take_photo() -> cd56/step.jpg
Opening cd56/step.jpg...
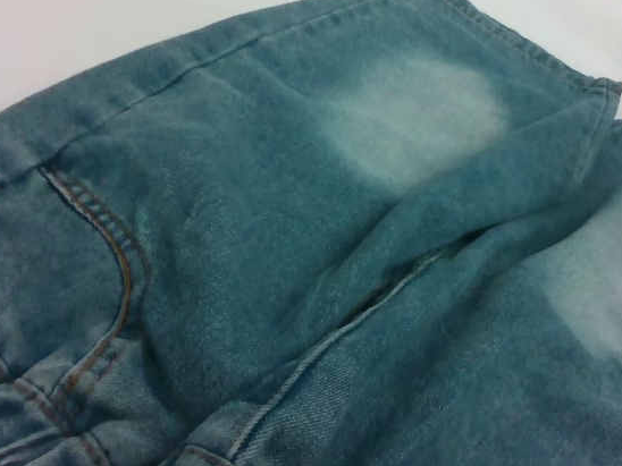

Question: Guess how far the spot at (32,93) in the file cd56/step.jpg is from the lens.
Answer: 0.313 m

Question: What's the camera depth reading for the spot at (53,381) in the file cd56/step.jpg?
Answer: 0.219 m

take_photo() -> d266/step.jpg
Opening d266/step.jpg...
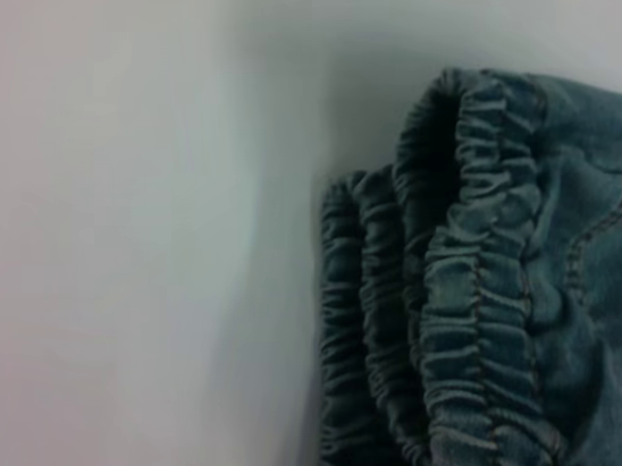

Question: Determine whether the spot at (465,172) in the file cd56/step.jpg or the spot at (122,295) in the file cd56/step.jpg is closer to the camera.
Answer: the spot at (122,295) in the file cd56/step.jpg

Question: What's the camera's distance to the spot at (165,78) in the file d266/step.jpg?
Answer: 0.191 m

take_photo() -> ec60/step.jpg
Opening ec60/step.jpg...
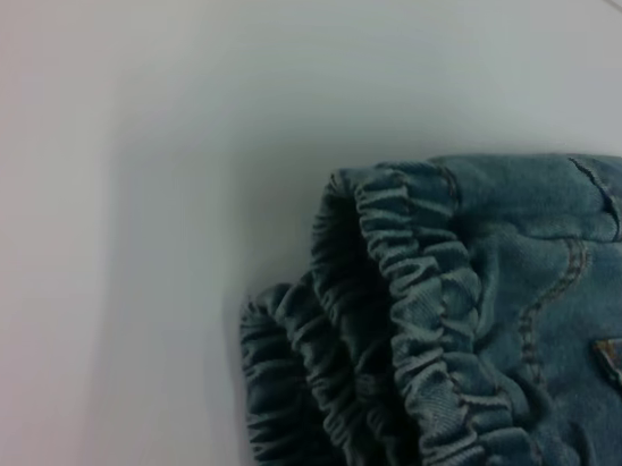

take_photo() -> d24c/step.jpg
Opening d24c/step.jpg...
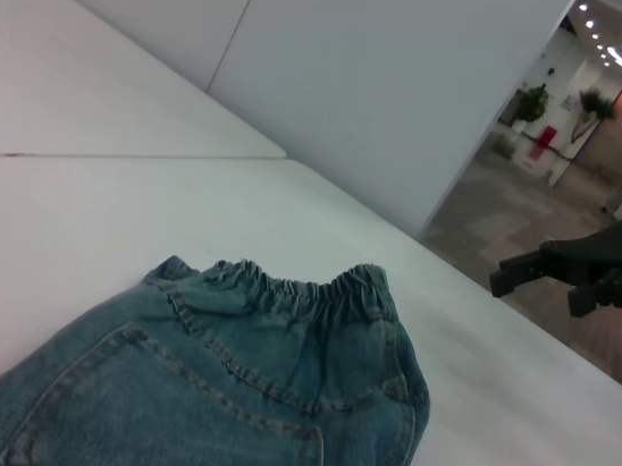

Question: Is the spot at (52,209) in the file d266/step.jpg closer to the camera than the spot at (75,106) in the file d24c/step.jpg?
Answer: yes

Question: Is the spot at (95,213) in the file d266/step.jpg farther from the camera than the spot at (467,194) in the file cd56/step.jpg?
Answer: no

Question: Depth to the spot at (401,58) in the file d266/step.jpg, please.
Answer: 0.248 m

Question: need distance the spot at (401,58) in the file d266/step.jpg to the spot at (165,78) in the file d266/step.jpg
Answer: 0.094 m

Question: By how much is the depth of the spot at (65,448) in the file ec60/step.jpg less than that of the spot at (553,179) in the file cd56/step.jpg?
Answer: 0.220 m

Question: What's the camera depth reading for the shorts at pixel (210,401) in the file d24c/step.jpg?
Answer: 0.355 m

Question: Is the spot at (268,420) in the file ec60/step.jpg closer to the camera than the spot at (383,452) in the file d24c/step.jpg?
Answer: yes

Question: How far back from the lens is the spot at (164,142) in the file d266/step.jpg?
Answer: 0.188 m

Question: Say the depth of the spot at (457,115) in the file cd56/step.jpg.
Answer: 0.421 m

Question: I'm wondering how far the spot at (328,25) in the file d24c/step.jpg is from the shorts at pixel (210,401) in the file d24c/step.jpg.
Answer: 0.676 m

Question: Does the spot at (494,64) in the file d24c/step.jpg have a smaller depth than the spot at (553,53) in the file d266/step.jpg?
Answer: no

